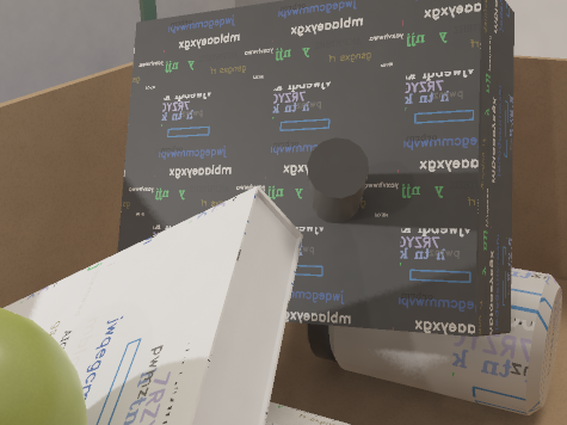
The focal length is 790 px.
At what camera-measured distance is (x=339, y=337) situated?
0.46m

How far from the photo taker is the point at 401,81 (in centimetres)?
38.5

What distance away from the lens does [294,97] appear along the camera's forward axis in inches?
16.34

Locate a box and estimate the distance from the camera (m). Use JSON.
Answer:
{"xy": [370, 91], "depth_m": 0.393}

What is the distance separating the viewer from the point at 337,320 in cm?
39.0

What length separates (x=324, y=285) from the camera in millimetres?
395

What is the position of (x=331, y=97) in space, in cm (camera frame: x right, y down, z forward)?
(2.4, -5.9, 40.4)

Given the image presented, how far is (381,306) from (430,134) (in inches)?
3.35

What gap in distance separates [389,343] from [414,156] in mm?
120

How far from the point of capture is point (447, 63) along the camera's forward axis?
374 mm

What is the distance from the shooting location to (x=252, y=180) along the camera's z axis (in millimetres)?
423

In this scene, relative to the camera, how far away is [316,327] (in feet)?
1.54

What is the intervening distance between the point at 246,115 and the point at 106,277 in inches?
5.20

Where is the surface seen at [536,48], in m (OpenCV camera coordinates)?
(0.289, -0.187, 0.893)
